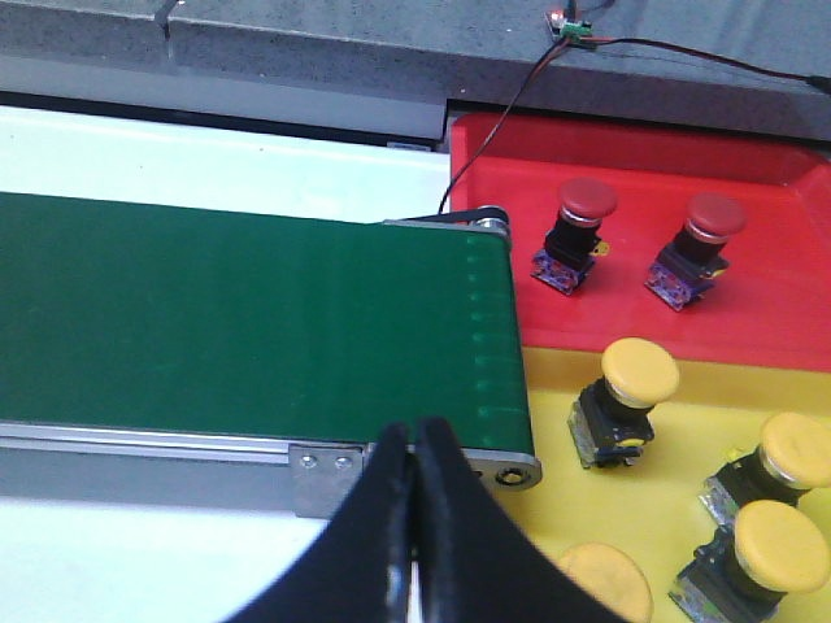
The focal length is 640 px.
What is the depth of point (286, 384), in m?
0.30
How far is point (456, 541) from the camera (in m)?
0.07
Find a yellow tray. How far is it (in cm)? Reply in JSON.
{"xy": [642, 509], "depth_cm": 34.7}
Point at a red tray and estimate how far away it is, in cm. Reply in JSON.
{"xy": [766, 312], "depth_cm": 45.5}
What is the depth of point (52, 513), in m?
0.32
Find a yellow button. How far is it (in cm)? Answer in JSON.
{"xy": [783, 552], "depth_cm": 26.0}
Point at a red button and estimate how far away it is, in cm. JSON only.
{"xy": [587, 197], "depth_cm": 40.5}
